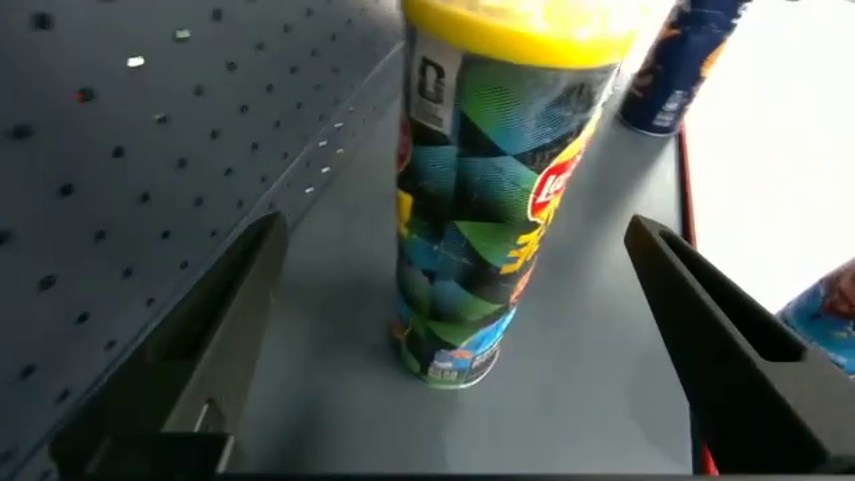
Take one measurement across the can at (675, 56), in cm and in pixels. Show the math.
Real size ≈ 5.4 cm
Edge pixels: (653, 44), (707, 74)
Size in the image = √((707 − 653)² + (74 − 44)²) = 62 px
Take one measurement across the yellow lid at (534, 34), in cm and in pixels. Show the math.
Real size ≈ 5.2 cm
Edge pixels: (432, 34), (635, 34)
Size in the image = 635 − 432 = 203 px
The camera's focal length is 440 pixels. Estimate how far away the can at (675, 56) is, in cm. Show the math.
Distance from the camera = focal length × real size ÷ size in the image = 440 × 5.4 ÷ 62 = 38.3 cm
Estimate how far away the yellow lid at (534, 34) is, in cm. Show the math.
Distance from the camera = focal length × real size ÷ size in the image = 440 × 5.2 ÷ 203 = 11.3 cm
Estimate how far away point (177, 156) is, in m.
0.214
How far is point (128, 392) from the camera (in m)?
0.069
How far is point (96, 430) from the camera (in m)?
0.063
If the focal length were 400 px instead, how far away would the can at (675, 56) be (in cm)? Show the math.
Distance from the camera = focal length × real size ÷ size in the image = 400 × 5.4 ÷ 62 = 34.8 cm
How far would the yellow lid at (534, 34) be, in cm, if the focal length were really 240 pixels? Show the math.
Distance from the camera = focal length × real size ÷ size in the image = 240 × 5.2 ÷ 203 = 6.1 cm
